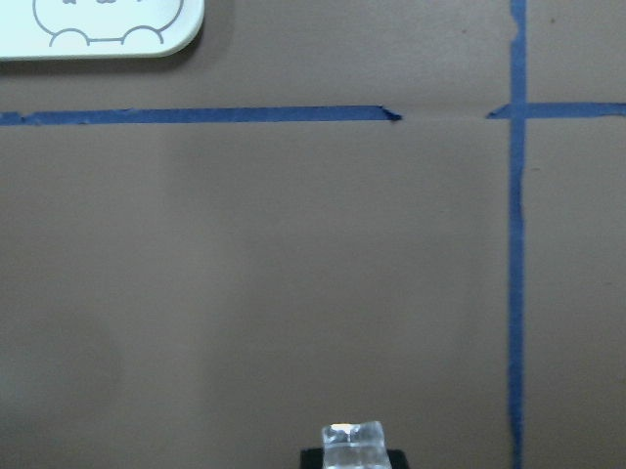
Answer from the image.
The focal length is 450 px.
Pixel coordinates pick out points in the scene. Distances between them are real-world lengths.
Measure the straight-line distance from the point at <563, 150> to the point at <574, 147>.
Answer:
0.007 m
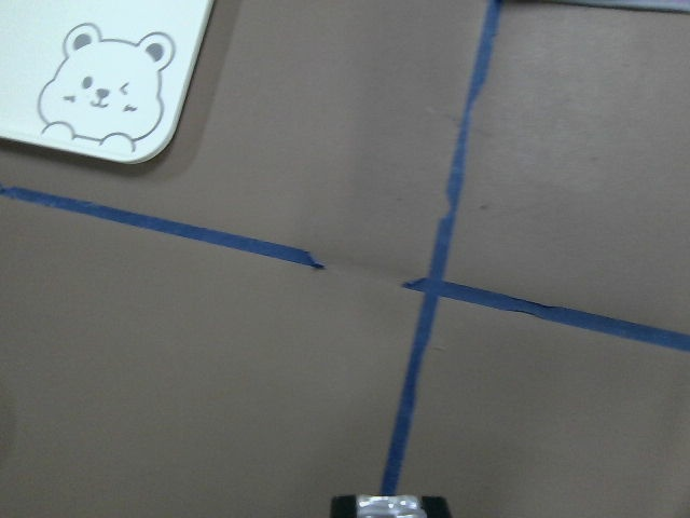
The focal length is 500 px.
Measure the straight-line distance from the point at <367, 423> to the point at <497, 41>.
A: 0.841 m
B: 0.475 m
C: 0.268 m
D: 1.491 m
Answer:
C
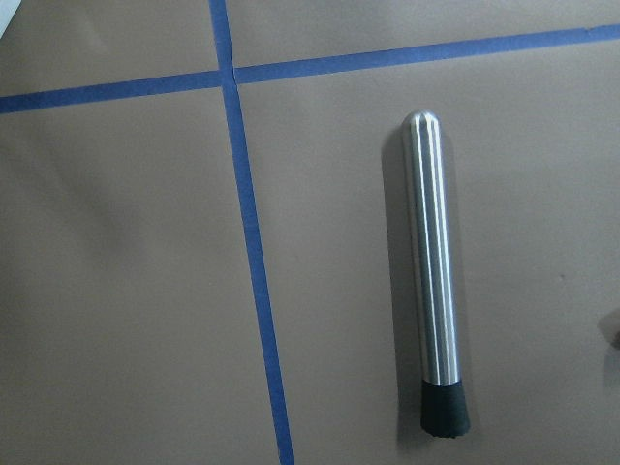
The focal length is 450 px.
Measure the straight-line distance from the point at <542, 102> to the point at <309, 23>.
A: 0.330 m
B: 0.159 m
Answer:
B
